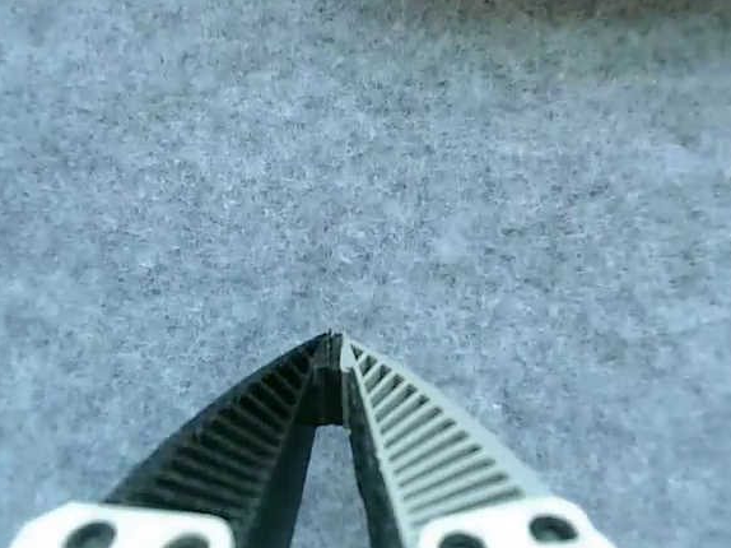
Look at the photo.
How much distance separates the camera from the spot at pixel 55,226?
About 14.3 centimetres.
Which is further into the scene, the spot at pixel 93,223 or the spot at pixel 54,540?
The spot at pixel 93,223.
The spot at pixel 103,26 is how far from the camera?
About 14.8 centimetres.
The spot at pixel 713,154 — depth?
About 13.7 centimetres.
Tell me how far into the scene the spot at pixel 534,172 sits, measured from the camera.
About 13.9 centimetres.
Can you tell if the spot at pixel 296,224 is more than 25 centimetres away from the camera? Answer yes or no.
No.
